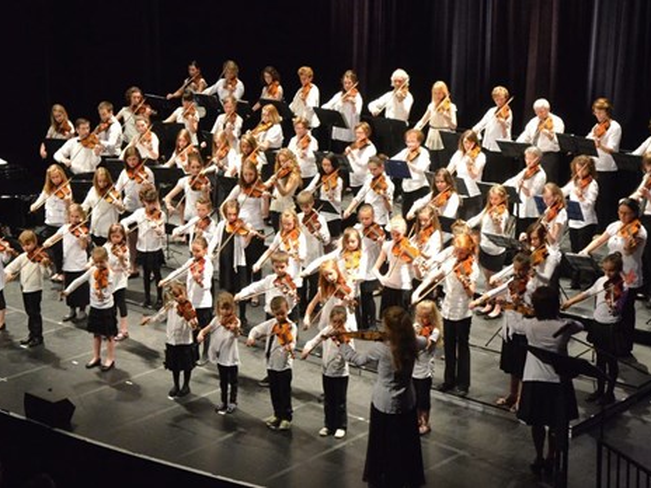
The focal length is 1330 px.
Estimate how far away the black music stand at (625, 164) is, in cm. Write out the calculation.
Edges: (611, 155), (642, 159)
Real size ≈ 30.9 cm
Size in the image = sqrt((642 - 611)^2 + (159 - 155)^2) = 31 px
Distance = focal length * real size / size in the image = 1330 * 30.9 / 31 = 1325.7 cm
